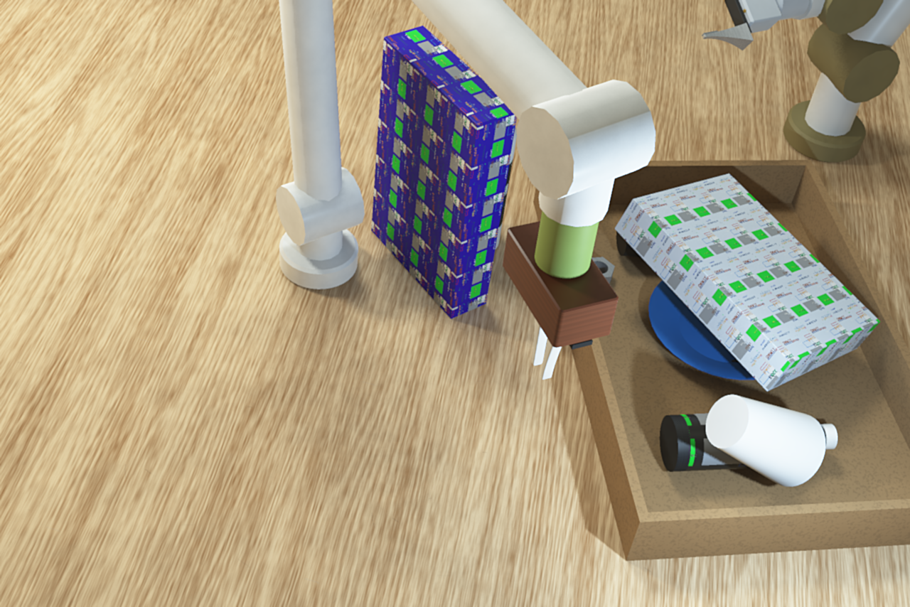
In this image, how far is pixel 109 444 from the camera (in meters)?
1.383

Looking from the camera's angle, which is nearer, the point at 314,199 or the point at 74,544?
the point at 74,544

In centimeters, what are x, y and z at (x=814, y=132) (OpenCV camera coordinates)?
(55.4, -26.3, 188.0)

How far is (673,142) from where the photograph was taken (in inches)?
74.23

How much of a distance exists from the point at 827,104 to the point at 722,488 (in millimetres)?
716

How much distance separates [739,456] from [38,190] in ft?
3.276

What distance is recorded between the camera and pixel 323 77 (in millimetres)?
1410

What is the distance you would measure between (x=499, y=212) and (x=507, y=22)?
45.2 centimetres

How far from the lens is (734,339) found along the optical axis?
1449 mm

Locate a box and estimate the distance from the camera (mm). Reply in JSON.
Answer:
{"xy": [439, 168], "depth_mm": 1457}

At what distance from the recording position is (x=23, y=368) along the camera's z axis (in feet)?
4.751

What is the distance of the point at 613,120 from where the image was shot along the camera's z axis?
97.9cm

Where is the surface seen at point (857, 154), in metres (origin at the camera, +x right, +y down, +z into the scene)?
(0.629, -0.233, 1.910)

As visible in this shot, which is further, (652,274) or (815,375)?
(652,274)

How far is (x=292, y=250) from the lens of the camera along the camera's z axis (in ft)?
5.196

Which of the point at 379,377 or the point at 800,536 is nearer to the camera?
the point at 800,536

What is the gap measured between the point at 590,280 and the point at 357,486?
1.412ft

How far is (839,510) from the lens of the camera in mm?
1324
